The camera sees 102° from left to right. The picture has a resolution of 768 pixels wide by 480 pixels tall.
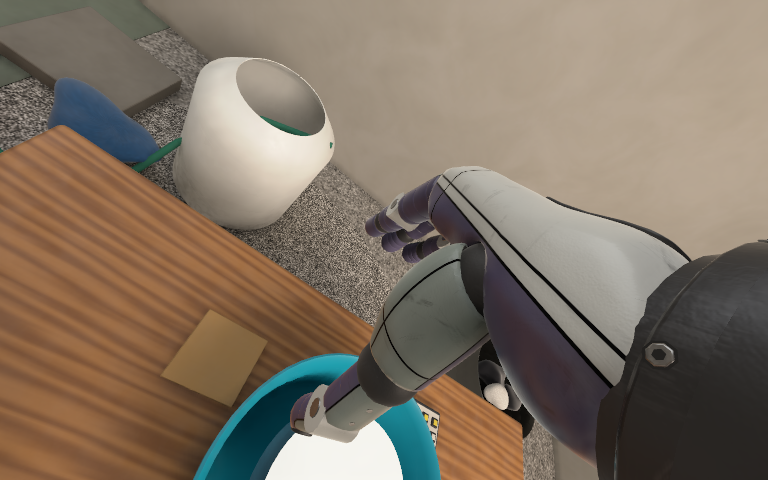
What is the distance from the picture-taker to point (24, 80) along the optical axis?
121.5 centimetres

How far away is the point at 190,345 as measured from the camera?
0.55 meters

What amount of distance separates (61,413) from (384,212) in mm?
573

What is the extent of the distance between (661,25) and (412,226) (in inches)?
67.46

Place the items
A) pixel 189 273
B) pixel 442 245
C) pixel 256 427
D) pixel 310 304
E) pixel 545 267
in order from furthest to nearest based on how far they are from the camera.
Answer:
pixel 310 304 > pixel 189 273 > pixel 256 427 > pixel 442 245 > pixel 545 267

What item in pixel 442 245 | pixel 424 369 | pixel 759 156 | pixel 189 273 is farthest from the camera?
pixel 759 156

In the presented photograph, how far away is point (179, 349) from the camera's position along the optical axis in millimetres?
539

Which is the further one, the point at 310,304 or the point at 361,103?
the point at 361,103

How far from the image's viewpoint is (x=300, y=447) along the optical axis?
46.7 centimetres

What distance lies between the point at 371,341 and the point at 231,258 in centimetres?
64.7

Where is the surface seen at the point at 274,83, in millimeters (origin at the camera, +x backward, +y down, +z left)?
(-1437, -726, 508)

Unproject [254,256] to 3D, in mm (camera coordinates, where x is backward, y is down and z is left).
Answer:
(-695, 37, 290)

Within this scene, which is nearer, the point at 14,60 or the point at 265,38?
the point at 14,60

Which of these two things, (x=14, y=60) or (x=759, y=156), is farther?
(x=759, y=156)

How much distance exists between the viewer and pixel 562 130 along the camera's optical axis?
1.58 meters

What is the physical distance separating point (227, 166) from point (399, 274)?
1.28 meters

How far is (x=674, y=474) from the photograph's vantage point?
35 millimetres

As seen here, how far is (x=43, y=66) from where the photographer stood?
47.43 inches

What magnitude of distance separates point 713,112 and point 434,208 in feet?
6.50

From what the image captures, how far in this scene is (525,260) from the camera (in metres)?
0.07

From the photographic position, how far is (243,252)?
683 millimetres

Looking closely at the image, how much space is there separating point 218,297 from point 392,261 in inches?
60.76

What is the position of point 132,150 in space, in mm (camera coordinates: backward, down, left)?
(-1217, -351, 987)
